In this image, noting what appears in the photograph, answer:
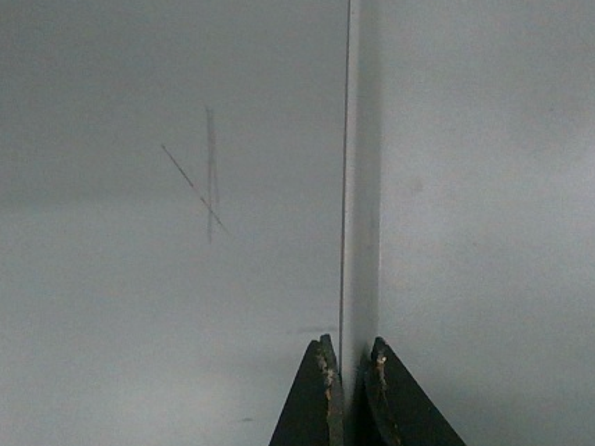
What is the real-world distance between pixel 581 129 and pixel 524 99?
13 millimetres

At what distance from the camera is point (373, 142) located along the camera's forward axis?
126mm

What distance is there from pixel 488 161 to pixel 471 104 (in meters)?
0.01

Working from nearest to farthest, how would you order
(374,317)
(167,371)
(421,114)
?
(374,317)
(421,114)
(167,371)

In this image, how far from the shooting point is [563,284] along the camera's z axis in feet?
0.35

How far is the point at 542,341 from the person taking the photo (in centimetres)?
10.5

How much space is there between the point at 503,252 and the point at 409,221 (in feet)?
0.07

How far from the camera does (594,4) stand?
12.7cm

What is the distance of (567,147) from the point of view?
11.6 centimetres

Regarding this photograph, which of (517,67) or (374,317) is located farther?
(517,67)

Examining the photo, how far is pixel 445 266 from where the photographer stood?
4.33 inches

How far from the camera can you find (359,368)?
92 millimetres

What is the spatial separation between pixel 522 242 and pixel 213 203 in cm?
94.9

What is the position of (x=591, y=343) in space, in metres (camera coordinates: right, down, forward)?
(0.056, 0.023, 0.107)

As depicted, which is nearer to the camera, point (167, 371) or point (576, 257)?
point (576, 257)

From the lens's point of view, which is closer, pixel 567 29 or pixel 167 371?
pixel 567 29

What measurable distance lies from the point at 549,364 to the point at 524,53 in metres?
0.07

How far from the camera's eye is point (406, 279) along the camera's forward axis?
0.374ft

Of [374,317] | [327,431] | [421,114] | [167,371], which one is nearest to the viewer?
[327,431]

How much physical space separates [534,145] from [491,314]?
0.124 feet

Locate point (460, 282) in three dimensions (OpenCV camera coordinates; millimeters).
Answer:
(31, 11, 107)

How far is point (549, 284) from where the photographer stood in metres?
0.11

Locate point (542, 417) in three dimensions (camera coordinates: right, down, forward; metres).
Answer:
(0.046, 0.036, 0.104)
